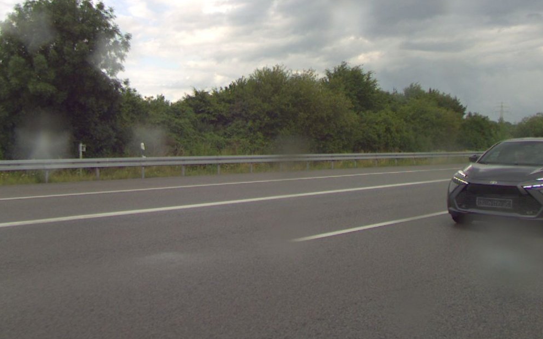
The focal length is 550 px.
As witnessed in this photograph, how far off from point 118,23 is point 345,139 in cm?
2568

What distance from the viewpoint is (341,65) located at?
5856 cm

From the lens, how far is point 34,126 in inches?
1042

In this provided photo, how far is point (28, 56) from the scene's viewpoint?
1018 inches

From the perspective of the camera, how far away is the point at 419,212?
11697 mm

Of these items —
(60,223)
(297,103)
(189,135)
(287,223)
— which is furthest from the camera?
(297,103)

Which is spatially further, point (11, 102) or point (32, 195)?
point (11, 102)

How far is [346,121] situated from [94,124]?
23260mm

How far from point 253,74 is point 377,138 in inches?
555

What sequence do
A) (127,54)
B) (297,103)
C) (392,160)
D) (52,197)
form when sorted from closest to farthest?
1. (52,197)
2. (127,54)
3. (392,160)
4. (297,103)

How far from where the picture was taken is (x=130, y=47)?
2708 cm

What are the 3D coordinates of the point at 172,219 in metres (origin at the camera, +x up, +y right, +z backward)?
(-0.85, -1.75, -9.59)

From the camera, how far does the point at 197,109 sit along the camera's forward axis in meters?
43.0

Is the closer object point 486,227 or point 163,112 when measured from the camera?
point 486,227

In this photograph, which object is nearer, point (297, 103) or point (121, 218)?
point (121, 218)

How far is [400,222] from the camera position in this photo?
33.6 ft

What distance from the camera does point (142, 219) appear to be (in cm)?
948

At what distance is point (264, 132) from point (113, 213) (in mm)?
32177

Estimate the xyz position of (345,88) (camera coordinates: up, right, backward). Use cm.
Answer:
(729, 662, -5216)

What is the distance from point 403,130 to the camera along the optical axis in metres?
55.4

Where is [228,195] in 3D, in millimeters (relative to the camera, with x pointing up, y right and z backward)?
(-627, -1090, -13712)

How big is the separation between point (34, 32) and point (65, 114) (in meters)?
4.73

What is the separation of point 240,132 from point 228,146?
8.08ft
